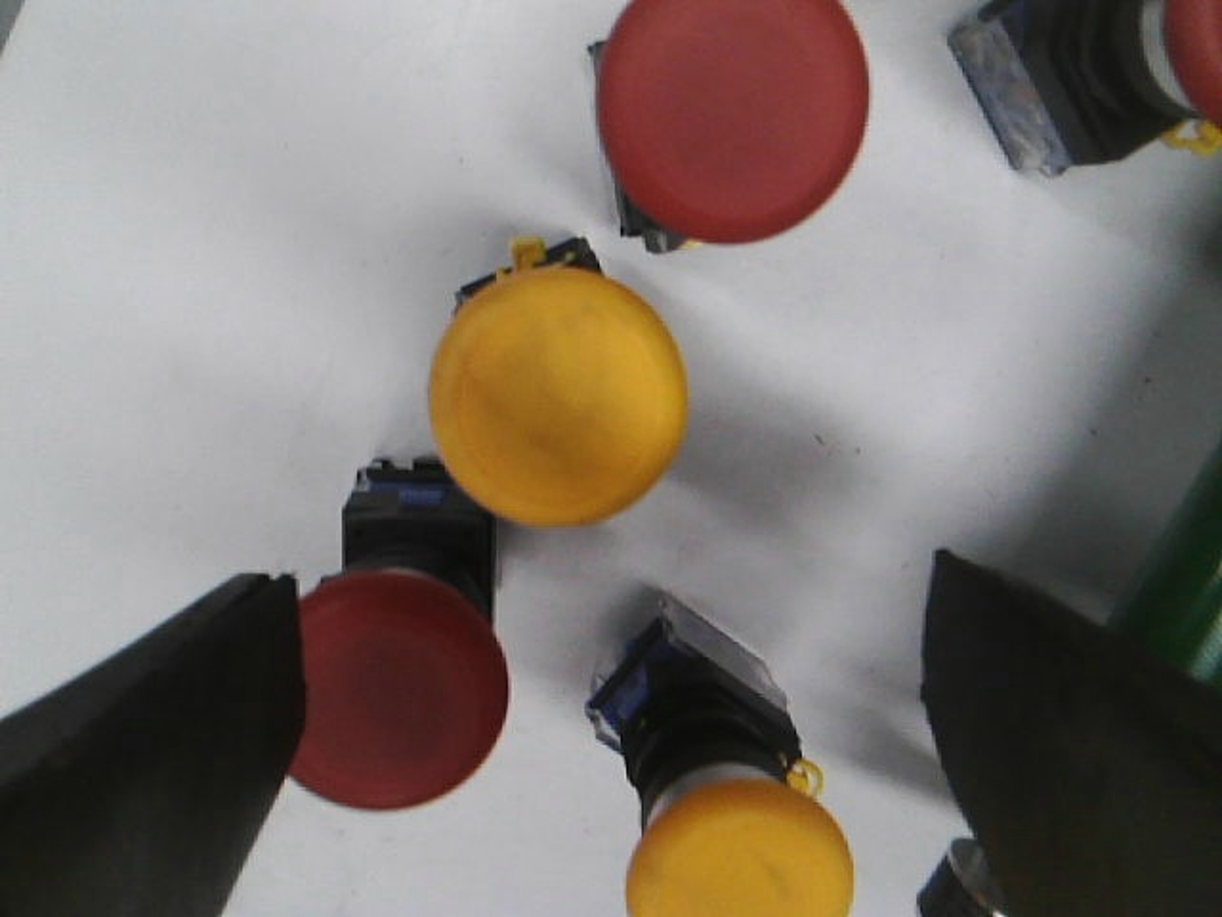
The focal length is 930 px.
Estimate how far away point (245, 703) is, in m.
0.09
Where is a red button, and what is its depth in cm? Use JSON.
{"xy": [405, 663], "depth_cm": 14.0}
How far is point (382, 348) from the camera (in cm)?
20.6
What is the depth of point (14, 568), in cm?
21.0
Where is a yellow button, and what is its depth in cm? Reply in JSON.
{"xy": [558, 390], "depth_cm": 13.5}
